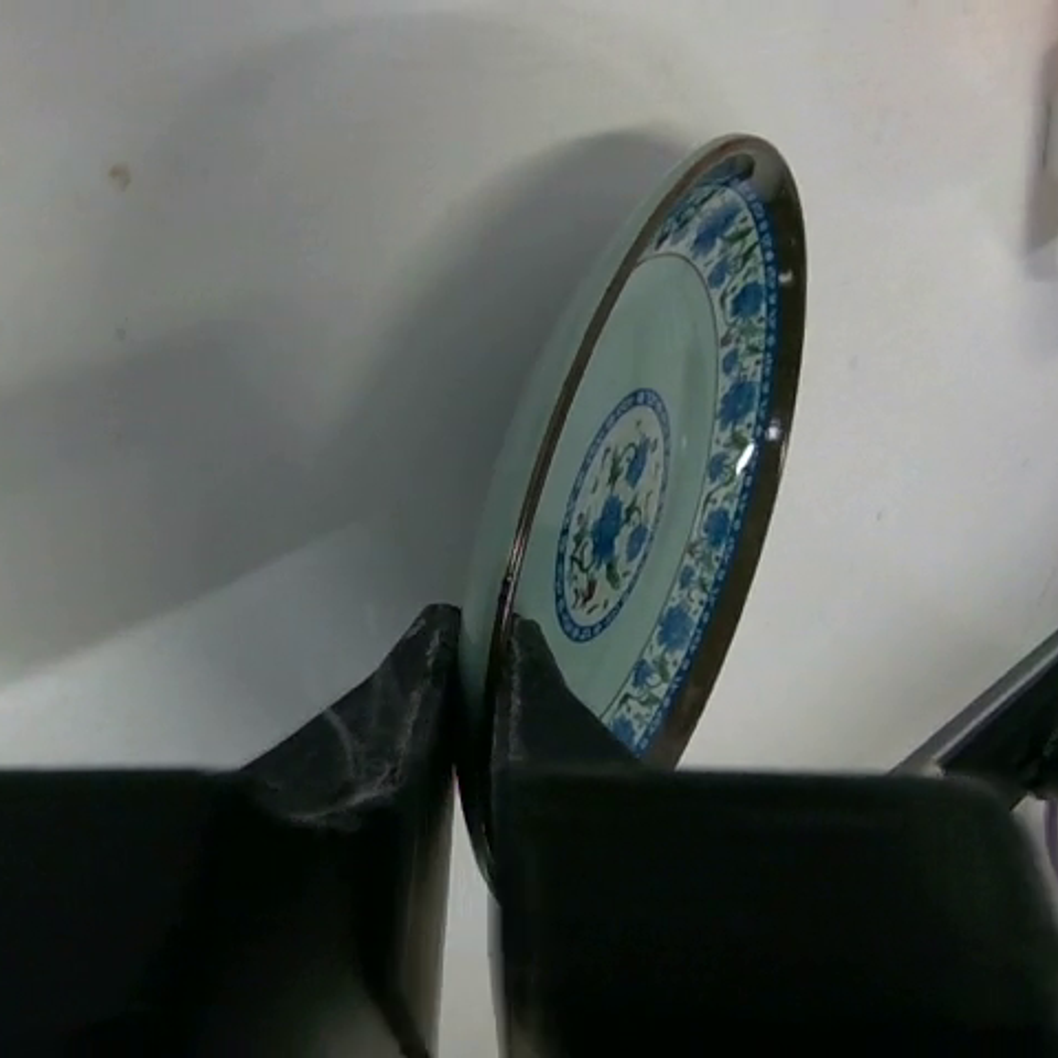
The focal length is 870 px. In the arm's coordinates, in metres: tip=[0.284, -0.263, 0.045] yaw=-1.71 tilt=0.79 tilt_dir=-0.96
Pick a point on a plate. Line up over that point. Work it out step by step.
Plate: at (638, 468)
Going straight down, the gripper lands at: (388, 572)
Offset right in the image ~ 0.057 m
Offset up in the image ~ 0.014 m
Image right, in the arm's axes = (cos(yaw), sin(yaw)) = (cos(-1.71), sin(-1.71)) = (-0.139, -0.990)
Image up, in the arm's axes = (-sin(yaw), cos(yaw)) = (0.990, -0.139)
Move = offset right * image right + offset up * image up = 0.057 * (-0.139, -0.990) + 0.014 * (0.990, -0.139) = (0.006, -0.058) m
Target = tip + move = (0.284, -0.263) + (0.006, -0.058) = (0.290, -0.321) m
Distance to move = sqrt(0.006**2 + (-0.058)**2) = 0.058 m
Lined up before moving (within 0.02 m)? 0.058 >= 0.02, so no
